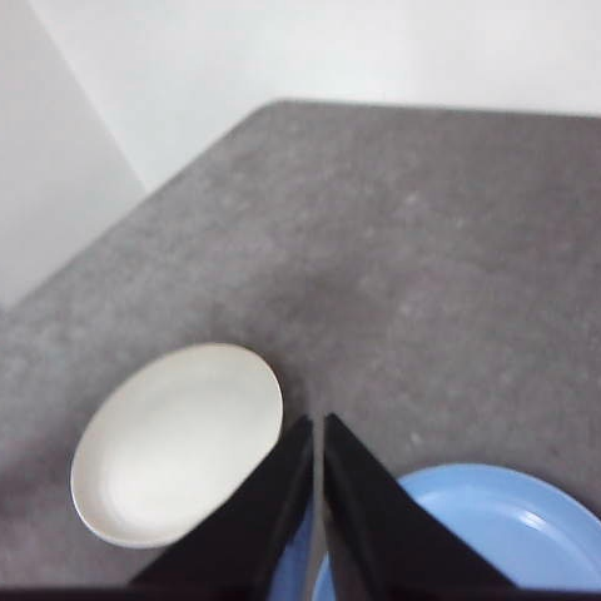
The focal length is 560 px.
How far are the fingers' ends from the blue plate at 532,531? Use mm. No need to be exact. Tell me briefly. My estimate: 314 mm.
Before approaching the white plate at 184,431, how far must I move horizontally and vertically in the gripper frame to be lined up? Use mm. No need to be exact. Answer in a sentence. The gripper should go 122 mm to the left and 234 mm down.
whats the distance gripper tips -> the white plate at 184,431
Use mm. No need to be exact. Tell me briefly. Looks like 433 mm.
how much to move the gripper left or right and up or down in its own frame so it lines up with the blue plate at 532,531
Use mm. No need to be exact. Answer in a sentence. In the gripper's frame, pointing the fingers straight at the blue plate at 532,531 calls for a shift of 143 mm to the right and 207 mm down.
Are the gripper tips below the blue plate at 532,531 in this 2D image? No.
